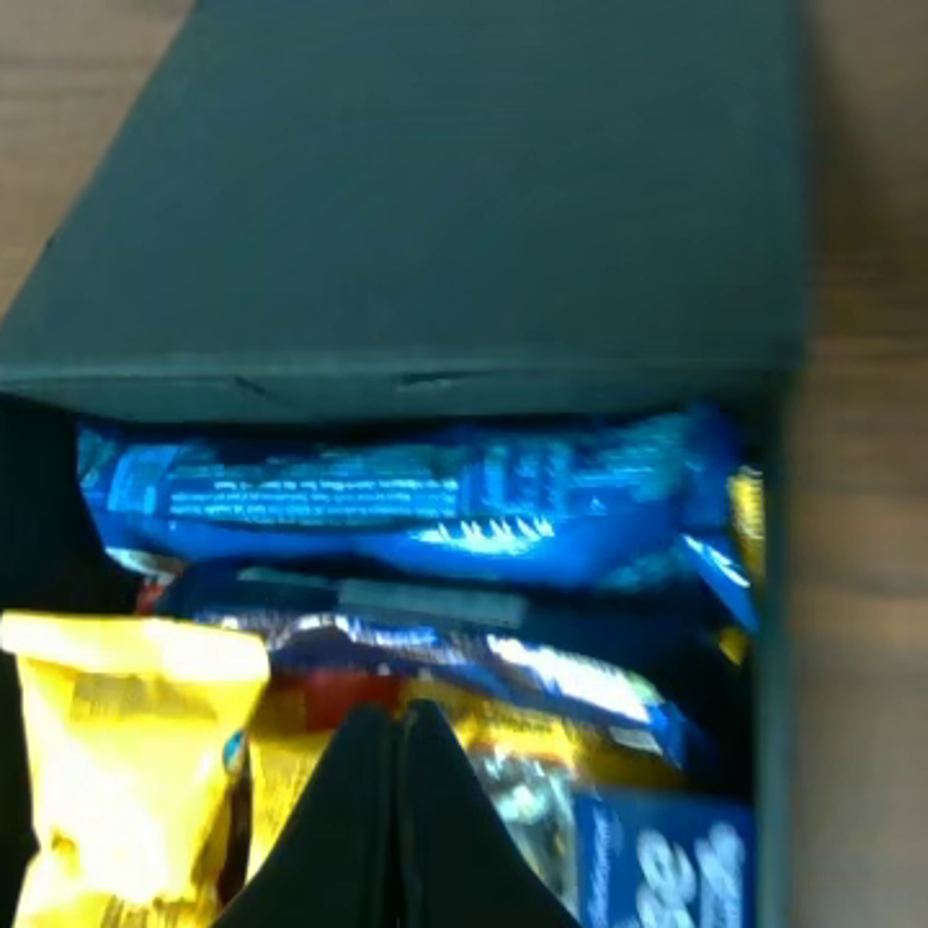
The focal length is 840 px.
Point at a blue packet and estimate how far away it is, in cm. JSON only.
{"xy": [558, 506], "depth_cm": 18.2}
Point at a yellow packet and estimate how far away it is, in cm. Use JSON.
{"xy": [140, 684], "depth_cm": 19.3}
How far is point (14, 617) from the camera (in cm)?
20.1
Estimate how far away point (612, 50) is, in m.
0.22
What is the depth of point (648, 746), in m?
0.17
